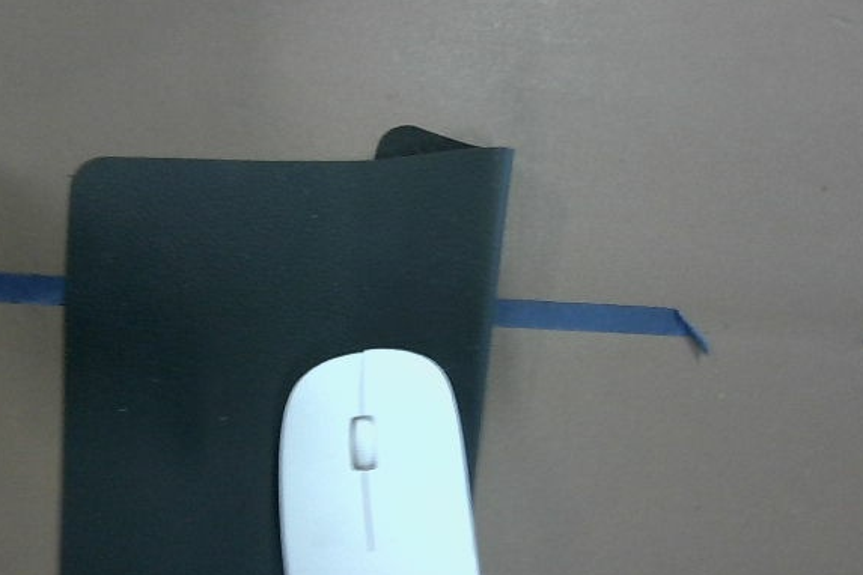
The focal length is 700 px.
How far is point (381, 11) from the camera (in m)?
0.251
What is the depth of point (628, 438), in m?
0.240
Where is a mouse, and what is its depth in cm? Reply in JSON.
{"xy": [380, 559], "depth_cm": 22.0}
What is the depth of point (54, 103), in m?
0.238
